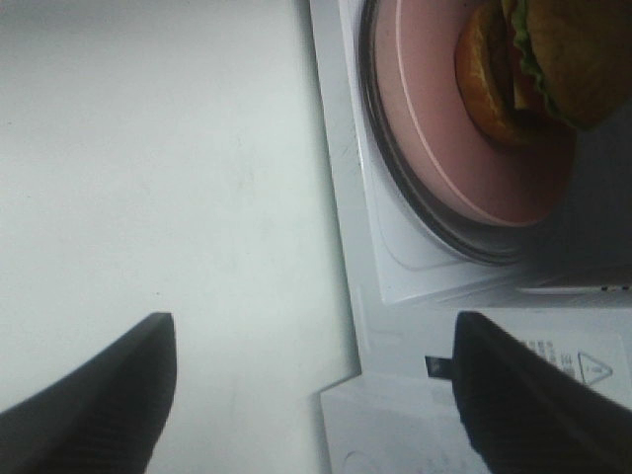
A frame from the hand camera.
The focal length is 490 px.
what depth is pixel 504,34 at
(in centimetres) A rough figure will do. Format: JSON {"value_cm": 33}
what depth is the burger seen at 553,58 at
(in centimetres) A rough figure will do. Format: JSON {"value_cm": 30}
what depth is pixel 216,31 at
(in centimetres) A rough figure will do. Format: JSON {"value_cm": 30}
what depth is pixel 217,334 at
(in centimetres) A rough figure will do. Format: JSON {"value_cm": 27}
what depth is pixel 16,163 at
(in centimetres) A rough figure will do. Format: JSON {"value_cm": 23}
